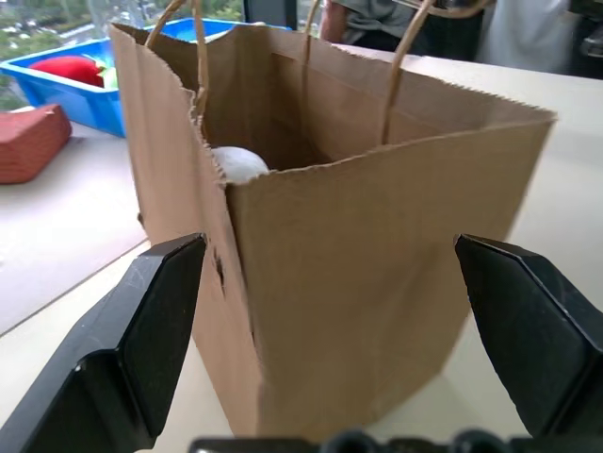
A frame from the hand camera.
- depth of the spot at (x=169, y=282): 0.077 m
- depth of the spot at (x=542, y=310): 0.069 m
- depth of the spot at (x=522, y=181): 0.116 m
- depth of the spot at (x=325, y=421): 0.132 m
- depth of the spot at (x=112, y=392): 0.061 m
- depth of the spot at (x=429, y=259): 0.111 m
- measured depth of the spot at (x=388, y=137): 0.170 m
